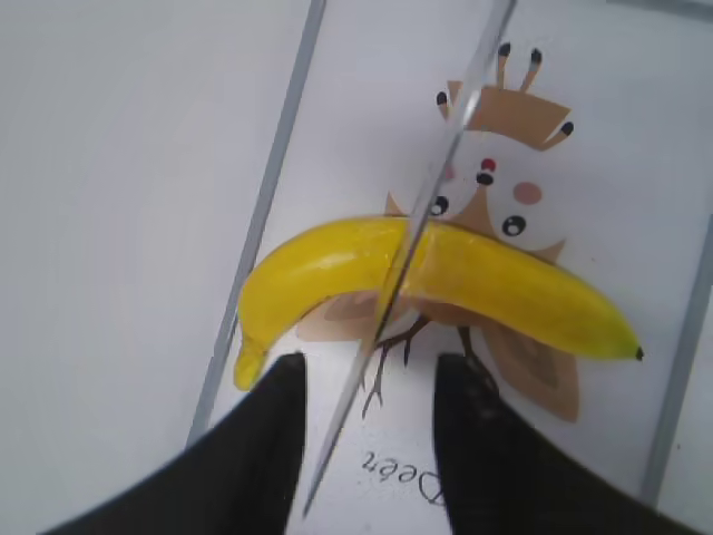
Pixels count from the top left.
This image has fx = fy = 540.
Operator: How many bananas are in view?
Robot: Just one.
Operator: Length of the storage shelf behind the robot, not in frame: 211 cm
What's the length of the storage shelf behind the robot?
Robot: 211 cm
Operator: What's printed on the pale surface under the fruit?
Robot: It has a cartoon deer in brown with antlers and pink cheeks, plus some dark lettering.
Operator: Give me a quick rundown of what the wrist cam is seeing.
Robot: A yellow banana, possibly a toy one, is lying on a pale surface printed with a cartoon deer. A thin, blurry whitish strip crosses the view diagonally in front of it. Two dark gripper fingers are out of focus at the bottom.
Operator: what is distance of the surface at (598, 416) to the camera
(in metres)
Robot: About 0.262 metres.
